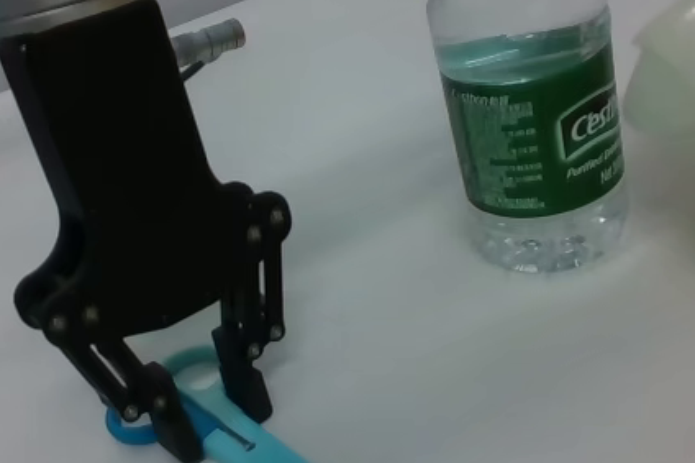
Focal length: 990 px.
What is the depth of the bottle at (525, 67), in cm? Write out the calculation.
Real span ~ 5.6 cm
Edge pixels: (442, 75), (611, 59)
Apparent span = sqrt((611 - 442)**2 + (75 - 59)**2) = 170 px
Distance from the camera = focal length * real span / apparent span = 990 * 5.6 / 170 = 32.6 cm
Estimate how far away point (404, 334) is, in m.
0.368
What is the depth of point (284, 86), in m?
0.595
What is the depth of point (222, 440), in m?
0.338
